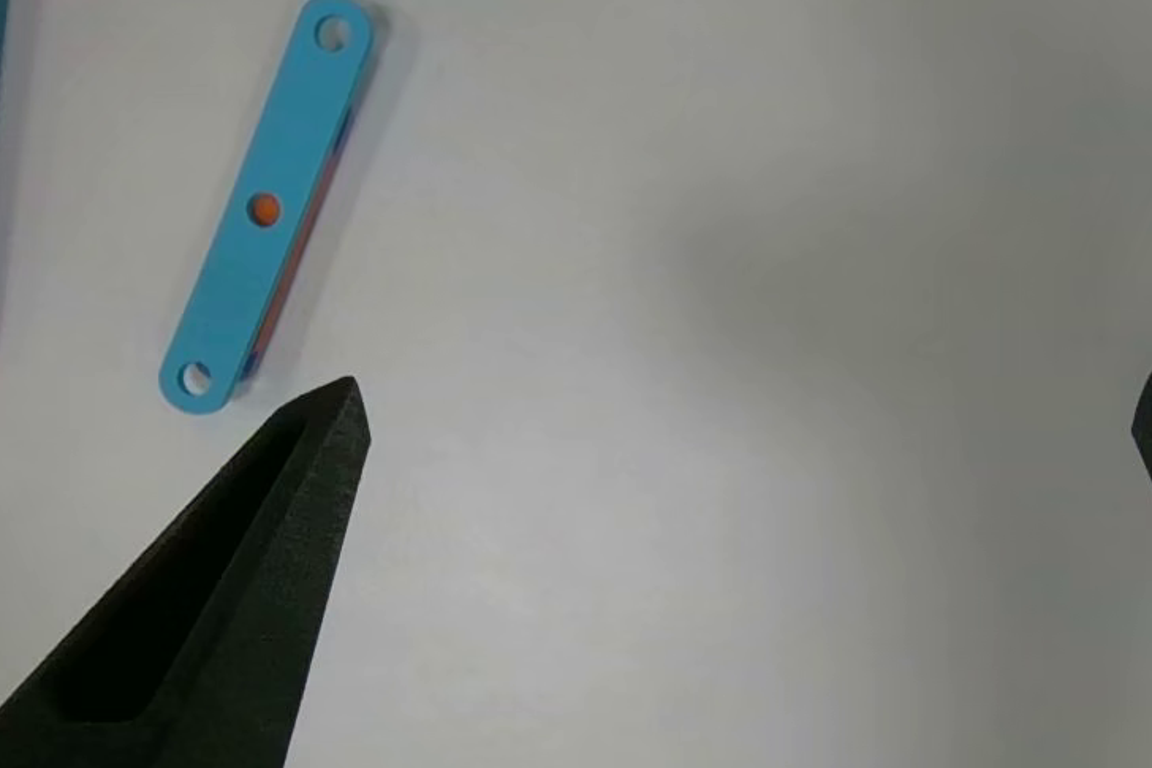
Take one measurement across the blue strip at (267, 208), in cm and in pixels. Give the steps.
Actual span ≈ 11.8 cm
Edges: (188, 412), (349, 1)
Span in pixels = √((349 − 188)² + (412 − 1)²) = 441 px
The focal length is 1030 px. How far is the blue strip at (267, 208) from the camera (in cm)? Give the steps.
Depth = focal length × actual span ÷ span in pixels = 1030 × 11.8 ÷ 441 = 27.6 cm
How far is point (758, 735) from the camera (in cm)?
29.9
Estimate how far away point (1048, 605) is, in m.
0.29
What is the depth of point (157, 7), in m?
0.28
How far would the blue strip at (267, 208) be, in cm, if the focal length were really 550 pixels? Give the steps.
Depth = focal length × actual span ÷ span in pixels = 550 × 11.8 ÷ 441 = 14.7 cm
